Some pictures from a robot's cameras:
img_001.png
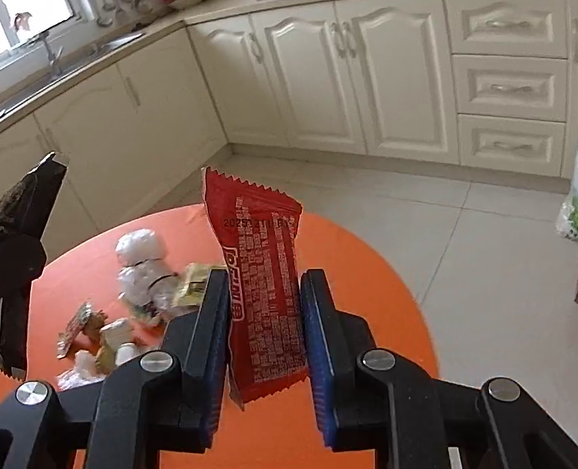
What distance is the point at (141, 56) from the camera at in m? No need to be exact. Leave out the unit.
1.7
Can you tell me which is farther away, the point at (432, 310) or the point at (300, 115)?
point at (300, 115)
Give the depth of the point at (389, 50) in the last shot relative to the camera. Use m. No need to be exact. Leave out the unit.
1.4
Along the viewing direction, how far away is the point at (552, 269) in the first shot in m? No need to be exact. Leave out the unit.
1.2
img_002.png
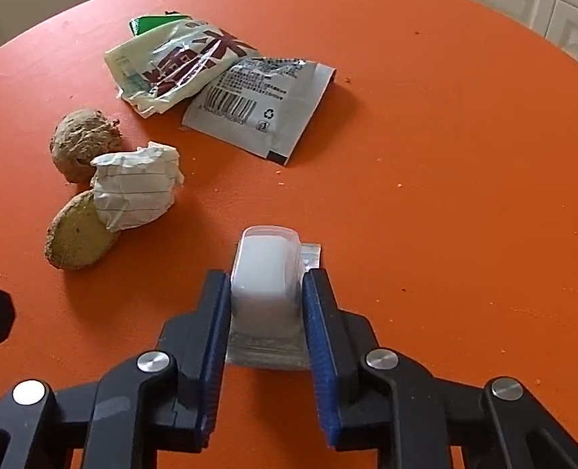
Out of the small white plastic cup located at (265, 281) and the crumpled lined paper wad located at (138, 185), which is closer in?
small white plastic cup
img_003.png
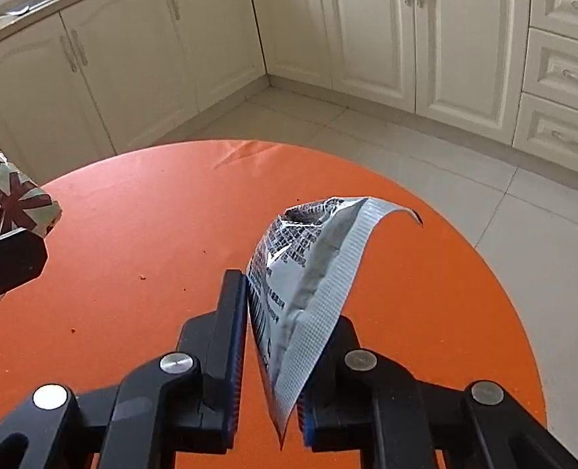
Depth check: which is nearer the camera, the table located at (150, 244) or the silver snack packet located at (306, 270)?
silver snack packet
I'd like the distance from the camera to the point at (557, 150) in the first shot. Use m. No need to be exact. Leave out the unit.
1.3
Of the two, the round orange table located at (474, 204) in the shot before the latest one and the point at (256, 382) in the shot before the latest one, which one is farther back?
round orange table located at (474, 204) in the shot before the latest one
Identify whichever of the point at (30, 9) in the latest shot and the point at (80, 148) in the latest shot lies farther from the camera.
point at (80, 148) in the latest shot
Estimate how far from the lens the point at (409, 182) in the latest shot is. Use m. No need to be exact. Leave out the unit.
1.4
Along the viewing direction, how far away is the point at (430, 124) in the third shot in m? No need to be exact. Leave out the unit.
1.6
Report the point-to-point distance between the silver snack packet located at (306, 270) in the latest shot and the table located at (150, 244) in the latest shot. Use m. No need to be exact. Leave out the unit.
0.3
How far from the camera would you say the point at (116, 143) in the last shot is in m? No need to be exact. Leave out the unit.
1.6
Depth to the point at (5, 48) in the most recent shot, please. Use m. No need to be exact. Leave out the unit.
1.1
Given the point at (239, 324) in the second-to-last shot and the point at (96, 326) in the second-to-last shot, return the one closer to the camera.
point at (239, 324) in the second-to-last shot
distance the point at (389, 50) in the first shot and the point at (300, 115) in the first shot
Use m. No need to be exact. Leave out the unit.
0.6
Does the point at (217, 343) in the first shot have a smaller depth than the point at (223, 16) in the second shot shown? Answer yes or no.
yes
